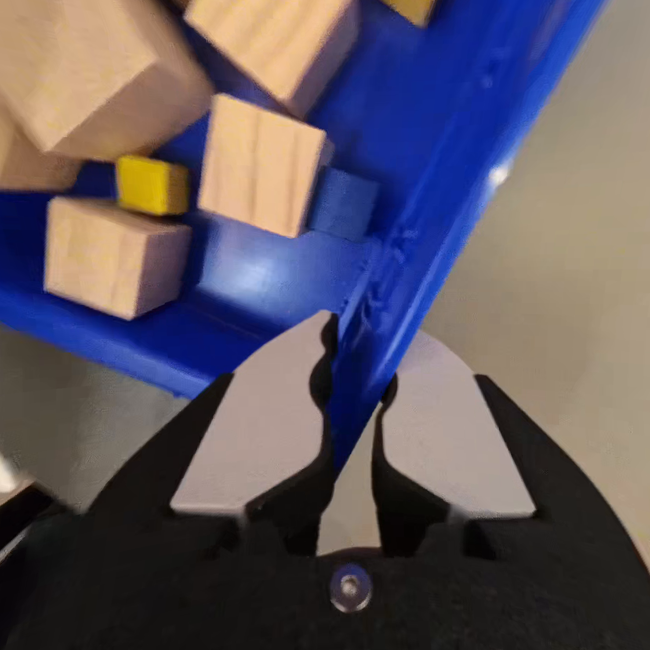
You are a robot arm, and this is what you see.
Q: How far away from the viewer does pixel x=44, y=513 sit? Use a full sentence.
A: From the viewpoint of this photo, pixel x=44, y=513 is 45.3 centimetres away.
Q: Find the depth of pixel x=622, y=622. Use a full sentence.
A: Measured from the camera, pixel x=622, y=622 is 4.4 centimetres away.
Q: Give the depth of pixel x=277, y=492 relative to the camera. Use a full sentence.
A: Pixel x=277, y=492 appears at a camera distance of 6.5 centimetres.
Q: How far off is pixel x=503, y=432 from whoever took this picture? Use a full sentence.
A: The z-distance from the camera to pixel x=503, y=432 is 7.4 centimetres.
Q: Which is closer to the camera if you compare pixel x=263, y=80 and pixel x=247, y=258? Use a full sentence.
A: Comparing how far pixel x=263, y=80 and pixel x=247, y=258 are from the camera, the nearer is pixel x=263, y=80.
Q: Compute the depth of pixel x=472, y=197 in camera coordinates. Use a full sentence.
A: From the viewpoint of this photo, pixel x=472, y=197 is 7.7 centimetres away.
